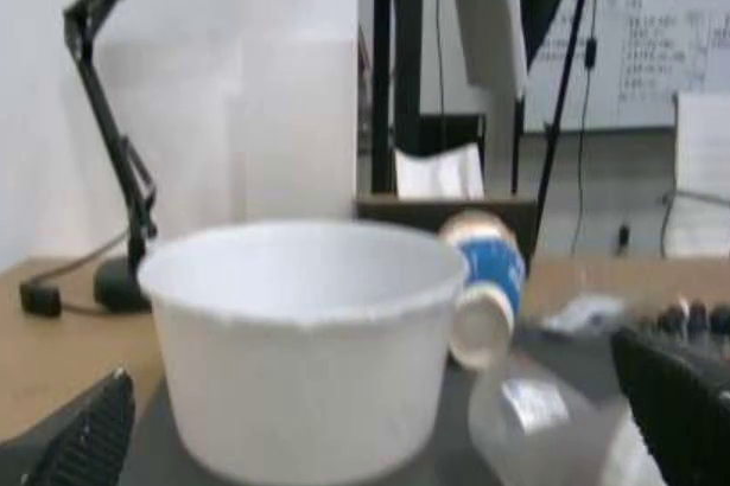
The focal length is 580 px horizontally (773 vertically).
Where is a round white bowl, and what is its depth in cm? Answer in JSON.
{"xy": [302, 350], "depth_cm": 29.8}
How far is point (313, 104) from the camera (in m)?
0.747
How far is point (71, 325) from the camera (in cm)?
59.9
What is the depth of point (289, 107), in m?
0.748
